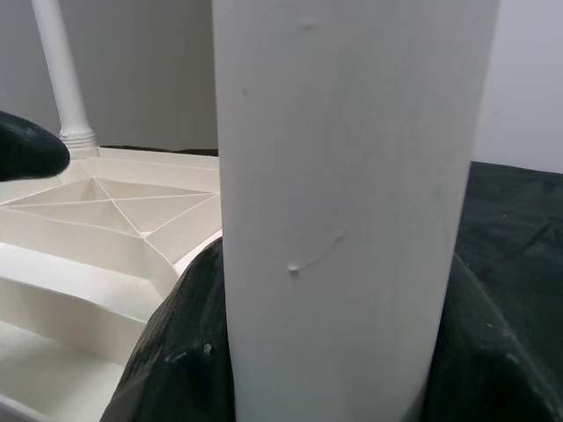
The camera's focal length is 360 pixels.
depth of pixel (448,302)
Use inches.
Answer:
~2.4 inches
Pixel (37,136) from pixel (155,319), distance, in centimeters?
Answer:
~7.7 centimeters
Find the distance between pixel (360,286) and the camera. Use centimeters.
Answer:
~5.3 centimeters
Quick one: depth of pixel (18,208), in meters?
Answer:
~0.296 meters
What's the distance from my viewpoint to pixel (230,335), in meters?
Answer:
~0.061 meters
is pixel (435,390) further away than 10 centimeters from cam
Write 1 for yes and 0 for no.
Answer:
0
